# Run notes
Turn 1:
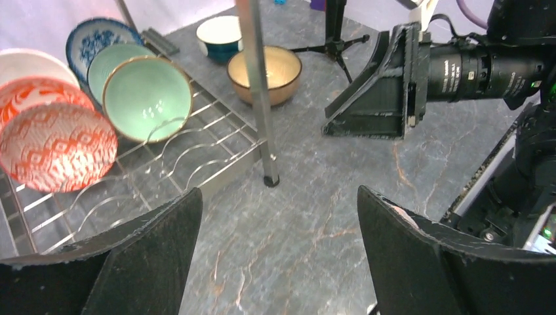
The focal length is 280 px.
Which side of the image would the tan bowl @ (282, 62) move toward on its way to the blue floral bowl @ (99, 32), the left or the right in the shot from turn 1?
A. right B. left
B

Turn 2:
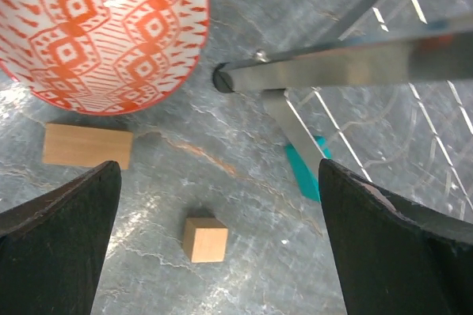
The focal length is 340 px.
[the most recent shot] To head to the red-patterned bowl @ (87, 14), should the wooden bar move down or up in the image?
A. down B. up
B

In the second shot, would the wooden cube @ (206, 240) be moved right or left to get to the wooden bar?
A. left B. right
A

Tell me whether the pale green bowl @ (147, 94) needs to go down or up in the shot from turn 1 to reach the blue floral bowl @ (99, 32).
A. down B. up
B

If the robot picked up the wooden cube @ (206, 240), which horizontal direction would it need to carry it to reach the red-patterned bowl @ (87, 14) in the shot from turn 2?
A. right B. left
B

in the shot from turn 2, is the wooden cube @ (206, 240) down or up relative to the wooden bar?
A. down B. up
A

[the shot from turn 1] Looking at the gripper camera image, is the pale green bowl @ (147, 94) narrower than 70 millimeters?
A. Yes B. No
B

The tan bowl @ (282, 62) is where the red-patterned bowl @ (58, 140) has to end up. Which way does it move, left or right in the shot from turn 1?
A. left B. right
B

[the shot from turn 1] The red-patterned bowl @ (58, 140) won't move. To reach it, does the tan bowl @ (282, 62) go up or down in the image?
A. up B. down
B

